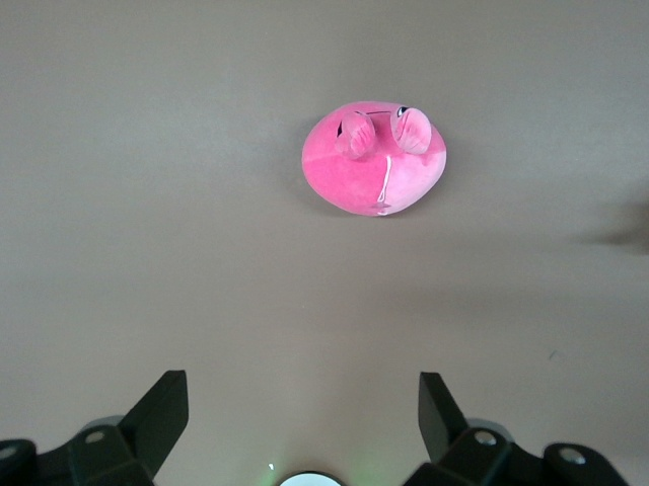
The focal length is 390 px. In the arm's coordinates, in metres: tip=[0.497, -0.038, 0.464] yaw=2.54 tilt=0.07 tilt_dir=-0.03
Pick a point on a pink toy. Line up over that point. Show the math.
Pink toy: pixel (375, 154)
Spot straight below the gripper: (339, 248)
Offset right in the picture ≈ 0.049 m
Offset up in the picture ≈ 0.130 m
Picture right, in the arm's axes = (cos(yaw), sin(yaw)) = (cos(2.54), sin(2.54)) = (-0.824, 0.566)
Picture up, in the arm's axes = (-sin(yaw), cos(yaw)) = (-0.566, -0.824)
Move = offset right × picture right + offset up × picture up = 0.049 × (-0.824, 0.566) + 0.130 × (-0.566, -0.824) = (-0.114, -0.079) m
Target = tip + move = (0.497, -0.038) + (-0.114, -0.079) = (0.383, -0.117) m
Distance to move = √((-0.114)² + (-0.079)²) = 0.139 m
Already lined up (within 0.02 m)? 0.139 ≥ 0.02, so no
